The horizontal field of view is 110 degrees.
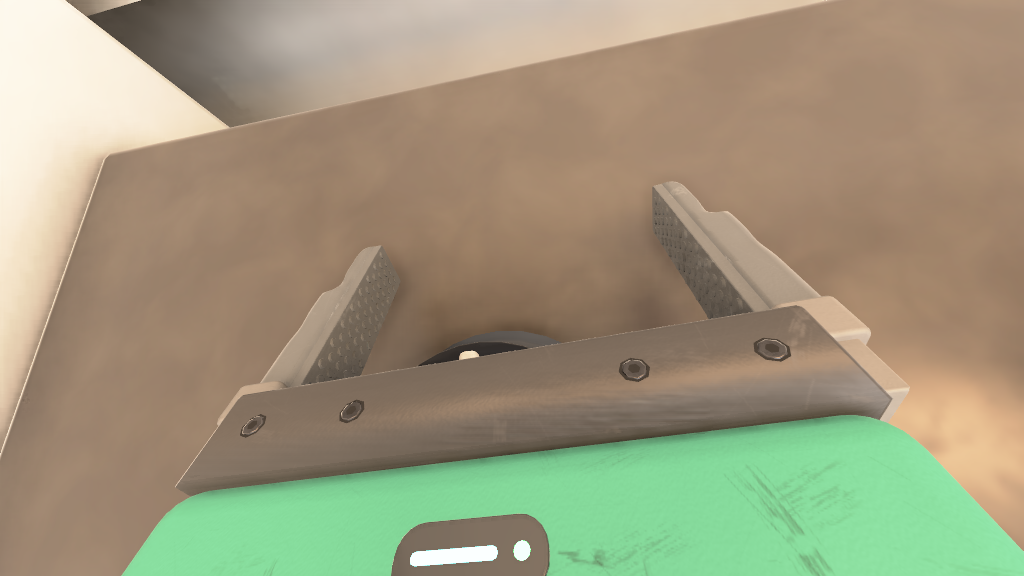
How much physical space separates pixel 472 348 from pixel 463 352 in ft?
0.037

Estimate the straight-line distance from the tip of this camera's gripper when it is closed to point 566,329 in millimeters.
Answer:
48

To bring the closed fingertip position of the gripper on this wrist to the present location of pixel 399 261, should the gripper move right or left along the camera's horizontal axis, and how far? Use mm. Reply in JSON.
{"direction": "left", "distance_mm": 61}

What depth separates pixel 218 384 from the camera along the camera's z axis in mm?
189

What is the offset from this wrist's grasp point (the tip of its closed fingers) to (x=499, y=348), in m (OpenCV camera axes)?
(-0.005, 0.041, -0.034)

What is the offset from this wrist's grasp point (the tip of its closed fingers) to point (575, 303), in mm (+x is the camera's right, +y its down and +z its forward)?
(28, 28, 15)

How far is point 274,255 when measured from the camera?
0.681 feet

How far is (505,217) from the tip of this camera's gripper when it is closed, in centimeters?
3.9

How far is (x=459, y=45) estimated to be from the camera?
50.1 cm

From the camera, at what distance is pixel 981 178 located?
14.9 cm

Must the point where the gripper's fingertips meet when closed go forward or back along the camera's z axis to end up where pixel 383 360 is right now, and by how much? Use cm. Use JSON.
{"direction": "forward", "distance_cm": 2.5}

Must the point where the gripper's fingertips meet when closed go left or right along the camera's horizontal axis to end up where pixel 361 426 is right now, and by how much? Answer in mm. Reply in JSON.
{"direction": "left", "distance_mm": 27}

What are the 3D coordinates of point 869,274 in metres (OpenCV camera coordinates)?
(0.145, -0.005, 0.147)

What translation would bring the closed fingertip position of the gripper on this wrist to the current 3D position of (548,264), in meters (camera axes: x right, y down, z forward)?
(0.016, 0.010, 0.023)

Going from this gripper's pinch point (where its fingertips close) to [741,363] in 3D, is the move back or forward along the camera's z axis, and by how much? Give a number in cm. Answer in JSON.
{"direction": "back", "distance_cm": 9.6}

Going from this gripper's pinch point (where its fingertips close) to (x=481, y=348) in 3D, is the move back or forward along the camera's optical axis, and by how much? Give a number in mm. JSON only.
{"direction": "back", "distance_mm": 33}

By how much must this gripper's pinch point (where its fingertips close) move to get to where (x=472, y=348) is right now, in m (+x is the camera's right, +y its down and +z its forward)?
(-0.014, 0.041, -0.032)

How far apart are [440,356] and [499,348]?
0.020 m

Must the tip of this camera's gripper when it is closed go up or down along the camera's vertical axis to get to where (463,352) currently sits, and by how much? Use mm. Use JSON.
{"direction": "down", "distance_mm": 40}
